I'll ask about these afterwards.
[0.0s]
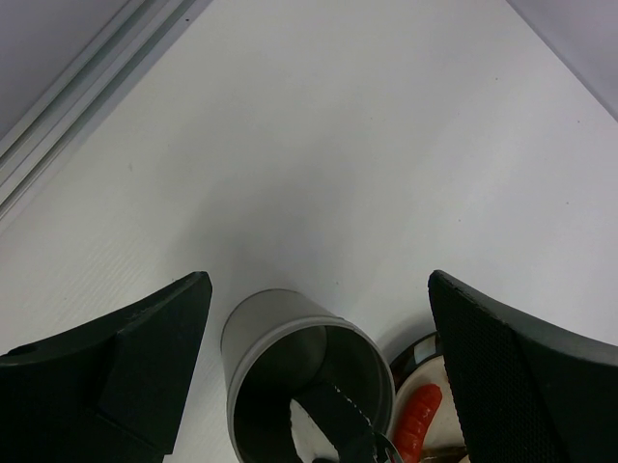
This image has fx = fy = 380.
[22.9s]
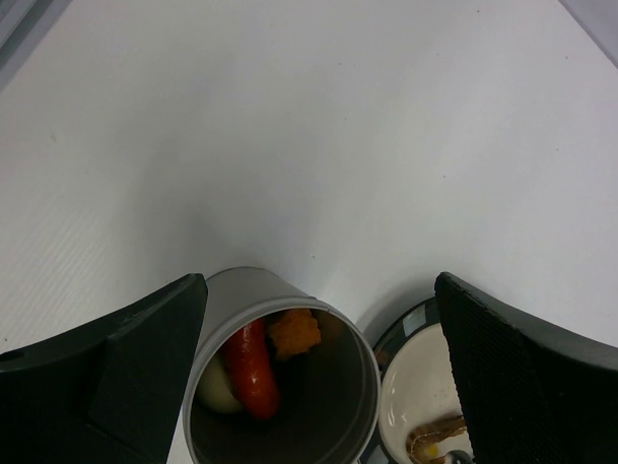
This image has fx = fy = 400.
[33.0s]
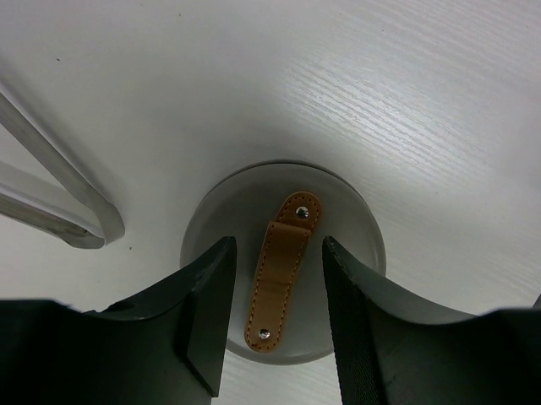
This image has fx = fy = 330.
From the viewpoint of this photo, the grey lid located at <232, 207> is 0.157 metres away.
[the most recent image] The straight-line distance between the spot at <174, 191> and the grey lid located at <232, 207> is 0.042 metres.
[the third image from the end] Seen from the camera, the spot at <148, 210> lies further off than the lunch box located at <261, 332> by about 0.107 metres.
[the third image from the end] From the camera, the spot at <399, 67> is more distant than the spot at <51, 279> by 0.092 metres.
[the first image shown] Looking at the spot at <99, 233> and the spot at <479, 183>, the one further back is the spot at <479, 183>.
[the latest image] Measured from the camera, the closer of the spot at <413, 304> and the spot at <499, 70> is the spot at <413, 304>.
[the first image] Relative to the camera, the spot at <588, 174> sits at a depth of 0.484 metres.
